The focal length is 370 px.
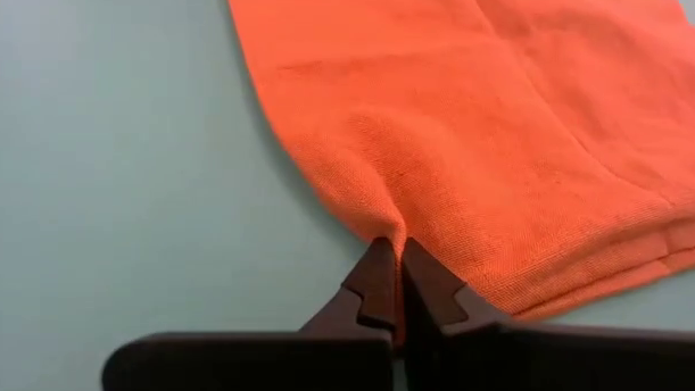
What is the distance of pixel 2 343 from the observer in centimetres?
8.7

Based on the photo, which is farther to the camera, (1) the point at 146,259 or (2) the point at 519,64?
(2) the point at 519,64

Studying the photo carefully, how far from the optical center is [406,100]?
0.15 m

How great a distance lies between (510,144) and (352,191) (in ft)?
0.23

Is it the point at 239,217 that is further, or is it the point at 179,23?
the point at 179,23

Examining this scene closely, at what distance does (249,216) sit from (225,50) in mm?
82

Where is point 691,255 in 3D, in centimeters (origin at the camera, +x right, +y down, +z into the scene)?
(12.6, 2.2, 13.3)

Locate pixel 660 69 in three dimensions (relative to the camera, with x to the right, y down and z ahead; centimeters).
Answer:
(14.3, -5.8, 16.5)

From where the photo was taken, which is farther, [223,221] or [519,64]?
[519,64]

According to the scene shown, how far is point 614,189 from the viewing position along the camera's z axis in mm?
135

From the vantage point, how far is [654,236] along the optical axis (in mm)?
134

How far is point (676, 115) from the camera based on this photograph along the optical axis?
15.8 centimetres

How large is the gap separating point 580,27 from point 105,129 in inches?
8.08

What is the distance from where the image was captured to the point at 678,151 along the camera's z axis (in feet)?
0.48

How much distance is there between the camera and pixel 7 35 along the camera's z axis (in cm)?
13.9

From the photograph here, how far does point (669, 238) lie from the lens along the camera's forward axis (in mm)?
134

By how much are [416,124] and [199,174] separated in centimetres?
8.3

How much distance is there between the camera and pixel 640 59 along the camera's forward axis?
166 millimetres

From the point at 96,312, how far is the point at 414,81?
138mm

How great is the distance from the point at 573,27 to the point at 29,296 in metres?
0.23

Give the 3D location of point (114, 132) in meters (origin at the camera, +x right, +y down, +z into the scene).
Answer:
(-0.079, -0.021, 0.124)
